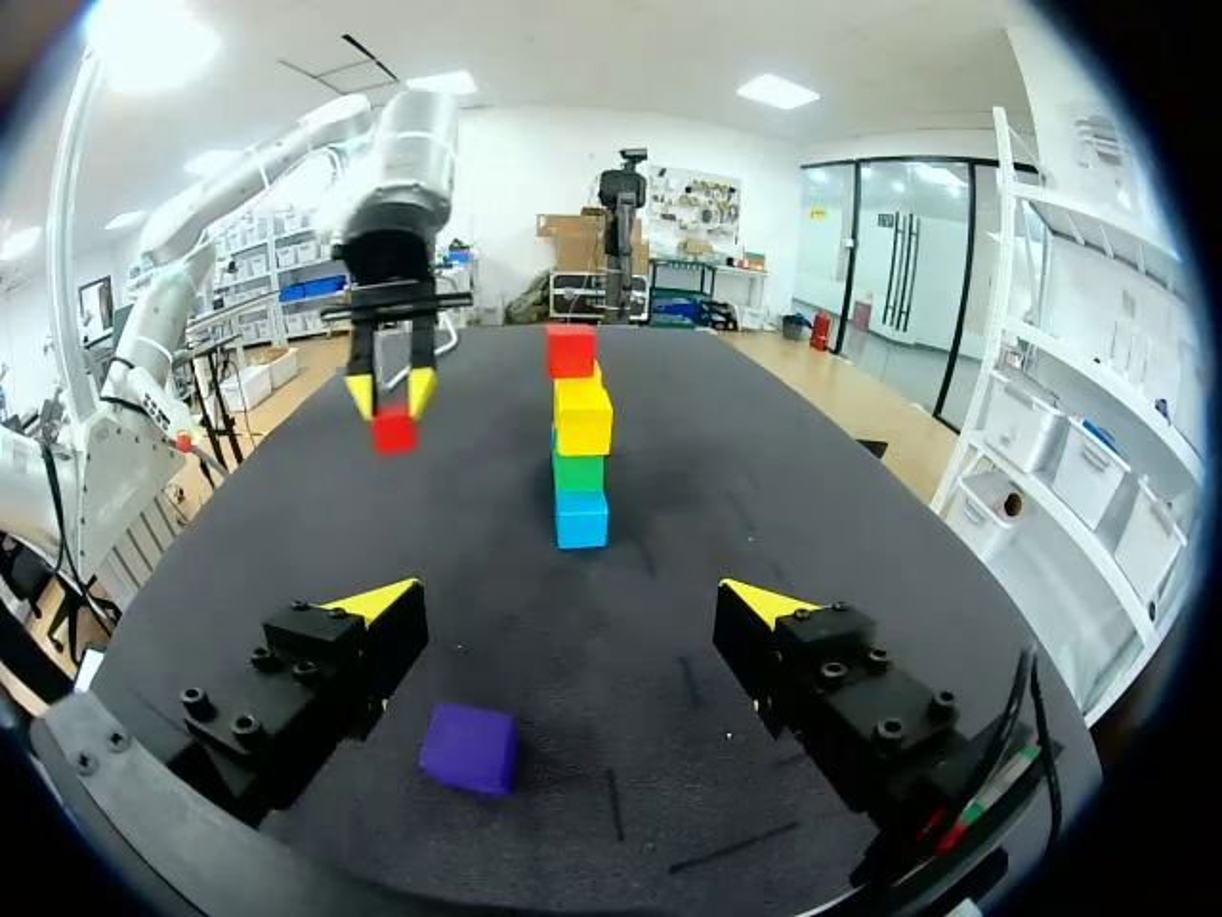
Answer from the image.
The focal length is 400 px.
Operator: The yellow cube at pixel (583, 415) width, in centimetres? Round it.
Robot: 3cm
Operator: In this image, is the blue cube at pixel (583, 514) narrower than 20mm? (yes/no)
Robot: no
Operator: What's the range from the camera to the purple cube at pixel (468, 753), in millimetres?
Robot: 106mm
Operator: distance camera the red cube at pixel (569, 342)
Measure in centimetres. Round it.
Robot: 25cm
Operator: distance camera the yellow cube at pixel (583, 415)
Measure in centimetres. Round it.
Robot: 22cm
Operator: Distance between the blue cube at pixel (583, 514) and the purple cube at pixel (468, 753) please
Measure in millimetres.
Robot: 152mm
